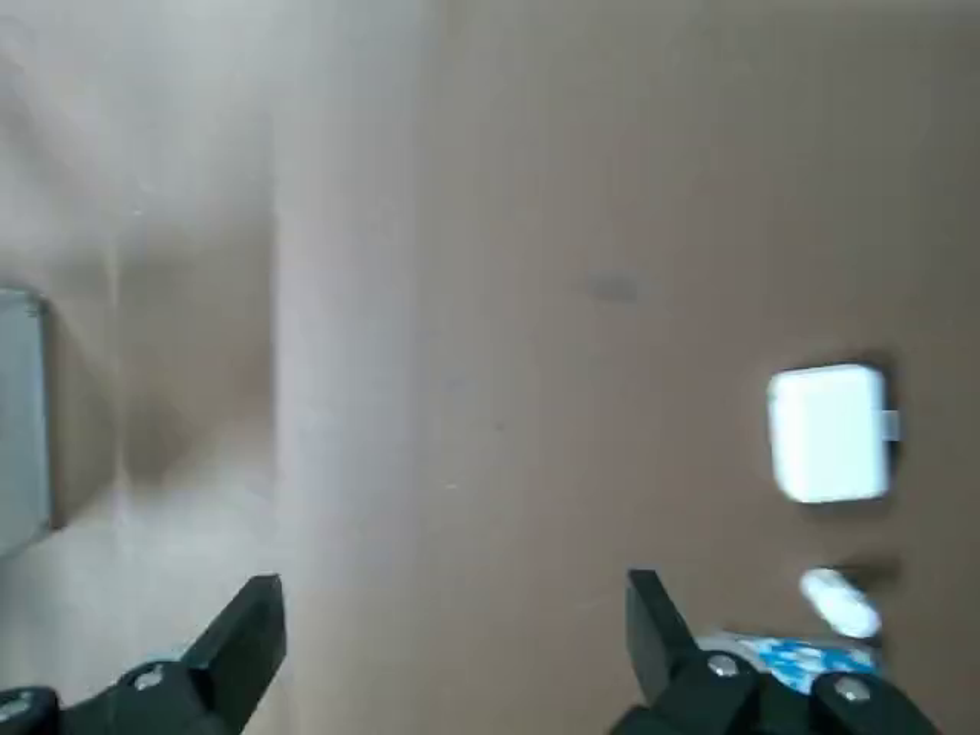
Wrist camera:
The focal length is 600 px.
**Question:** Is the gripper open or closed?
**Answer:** The gripper is open, with a wide gap between its two fingers.

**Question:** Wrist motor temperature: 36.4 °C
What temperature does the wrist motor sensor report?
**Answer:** The wrist motor sensor reports 36.4 °C.

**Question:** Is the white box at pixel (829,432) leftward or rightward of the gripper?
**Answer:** right

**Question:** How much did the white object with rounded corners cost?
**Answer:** I can't tell its price from the photo.

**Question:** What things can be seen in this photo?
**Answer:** White rounded-corner object, small white oblong object, blue-and-white patterned item, grey object, brown surface, black gripper fingers

